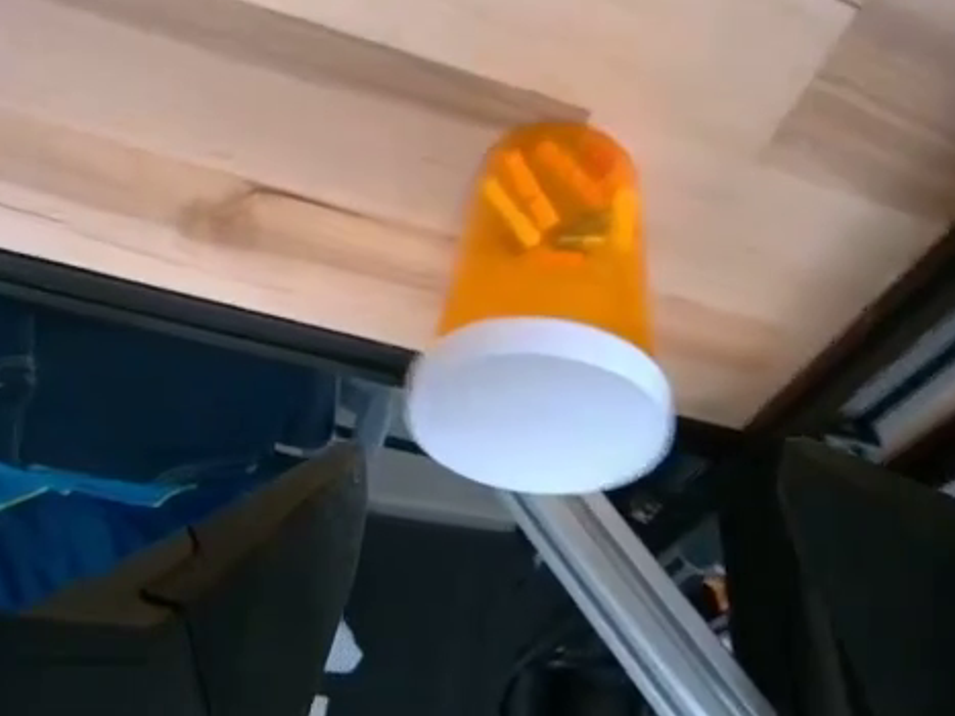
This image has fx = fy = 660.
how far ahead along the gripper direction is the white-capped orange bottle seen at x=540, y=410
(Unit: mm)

9 millimeters

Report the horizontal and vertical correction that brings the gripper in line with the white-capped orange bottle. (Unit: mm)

left: 7 millimeters and up: 5 millimeters

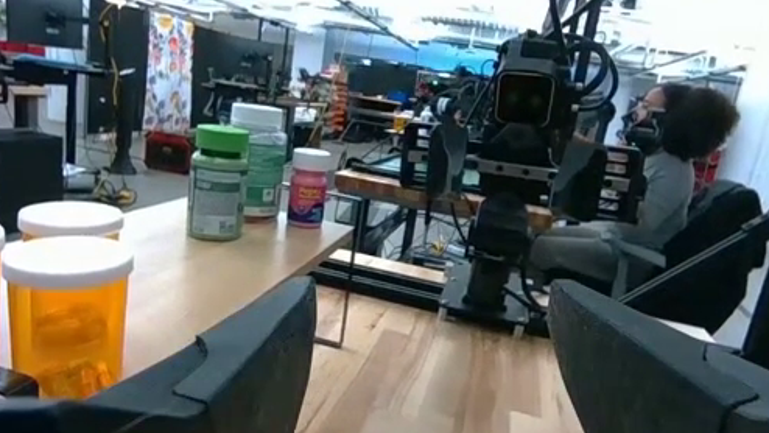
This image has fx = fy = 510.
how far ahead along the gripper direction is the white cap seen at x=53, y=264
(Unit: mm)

83 millimeters

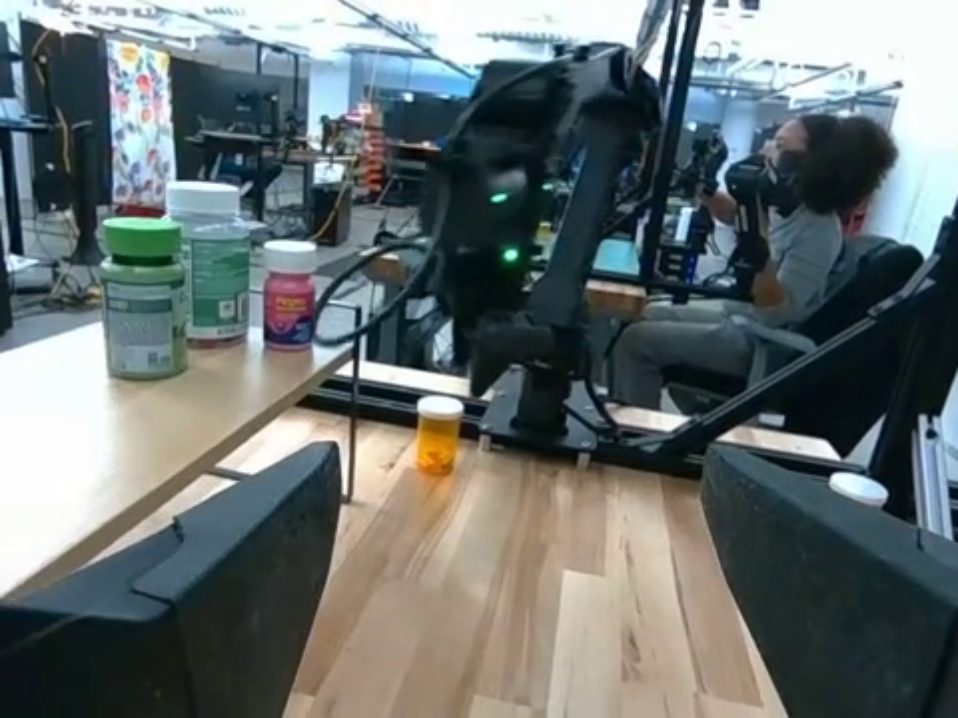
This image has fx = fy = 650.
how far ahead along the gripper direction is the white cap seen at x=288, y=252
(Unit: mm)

384 millimeters

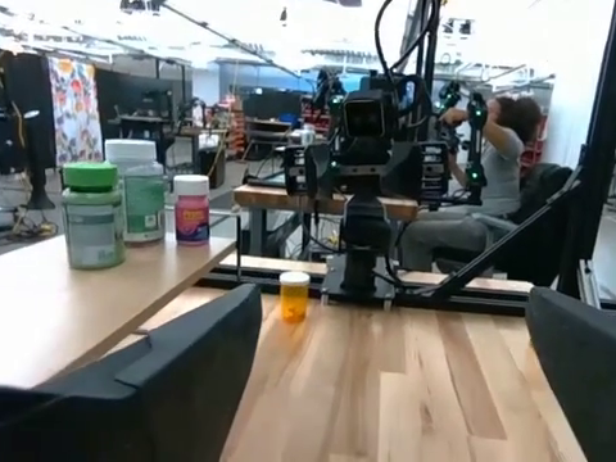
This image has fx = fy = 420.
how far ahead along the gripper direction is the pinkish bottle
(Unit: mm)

375 millimeters

